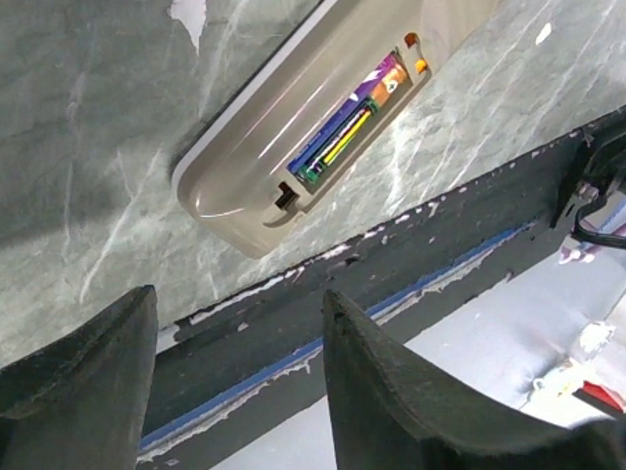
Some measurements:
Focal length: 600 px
point (525, 243) depth (from camera) (millimeters):
405
deeper object, point (306, 449) vs point (181, 344):
point (306, 449)
depth separation point (319, 355) to point (621, 97) (millimeters):
74
camera depth of point (83, 201) (millimeters):
152
point (181, 344)–point (621, 97) distance (millimeters):
301
depth reading for point (220, 51) (millimeters):
153
